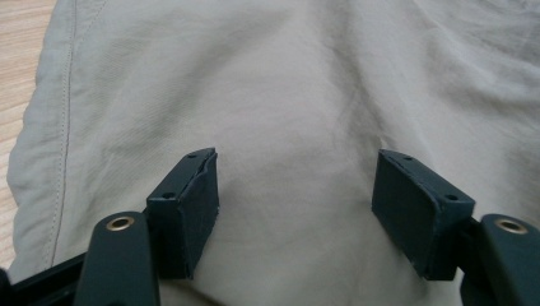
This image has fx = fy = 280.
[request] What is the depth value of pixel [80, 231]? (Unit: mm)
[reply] 93 millimeters
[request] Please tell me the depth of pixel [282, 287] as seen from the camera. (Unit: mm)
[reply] 88 millimeters
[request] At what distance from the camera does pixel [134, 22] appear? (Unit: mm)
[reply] 164 millimeters
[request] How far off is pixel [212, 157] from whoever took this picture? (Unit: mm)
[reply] 92 millimeters
